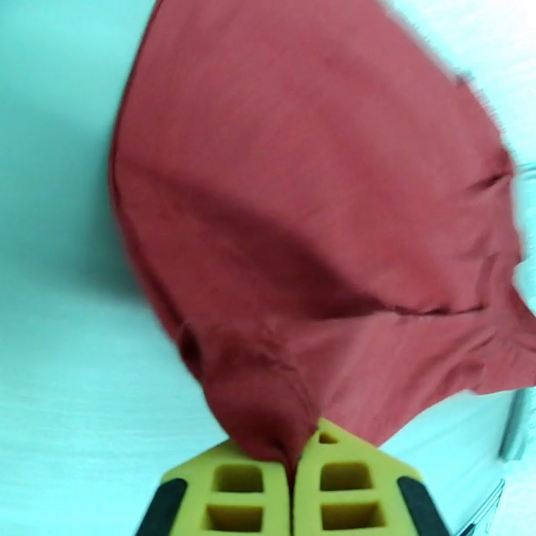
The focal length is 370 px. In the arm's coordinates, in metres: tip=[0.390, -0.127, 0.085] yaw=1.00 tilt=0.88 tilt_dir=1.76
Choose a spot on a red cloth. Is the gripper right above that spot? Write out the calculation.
Red cloth: at (312, 194)
Spot straight below the gripper: (156, 385)
Error right in the picture ≈ 0.088 m
Error up in the picture ≈ 0.098 m
Picture right, in the arm's axes = (cos(yaw), sin(yaw)) = (cos(1.00), sin(1.00)) = (0.540, 0.841)
Picture up, in the arm's axes = (-sin(yaw), cos(yaw)) = (-0.841, 0.540)
Move = error right × picture right + error up × picture up = 0.088 × (0.540, 0.841) + 0.098 × (-0.841, 0.540) = (-0.035, 0.127) m
Target = tip + move = (0.390, -0.127) + (-0.035, 0.127) = (0.355, 0.000) m
Length of the move = √((-0.035)² + 0.127²) = 0.132 m
Lined up (within 0.02 m)? 0.132 ≥ 0.02, so no
